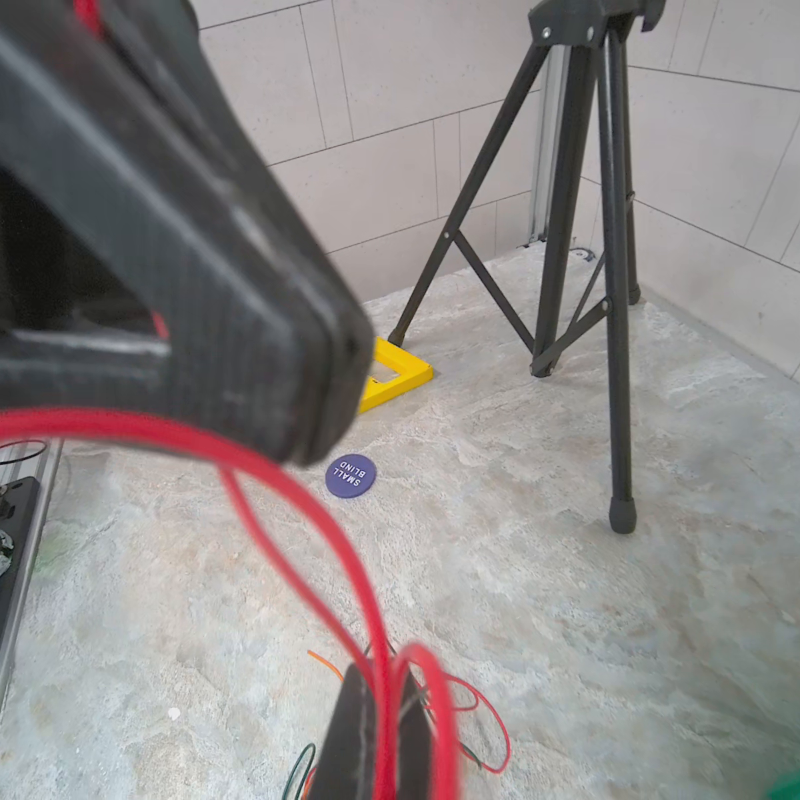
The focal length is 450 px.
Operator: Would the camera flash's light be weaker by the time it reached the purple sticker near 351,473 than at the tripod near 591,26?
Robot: Yes.
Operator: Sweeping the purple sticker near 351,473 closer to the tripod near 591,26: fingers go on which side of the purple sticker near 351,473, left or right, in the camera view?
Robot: Left.
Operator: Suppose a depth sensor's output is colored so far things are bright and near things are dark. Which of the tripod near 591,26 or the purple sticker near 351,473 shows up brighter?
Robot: The purple sticker.
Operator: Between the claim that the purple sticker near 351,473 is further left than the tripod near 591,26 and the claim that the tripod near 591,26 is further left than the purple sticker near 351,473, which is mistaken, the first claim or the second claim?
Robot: The second claim.
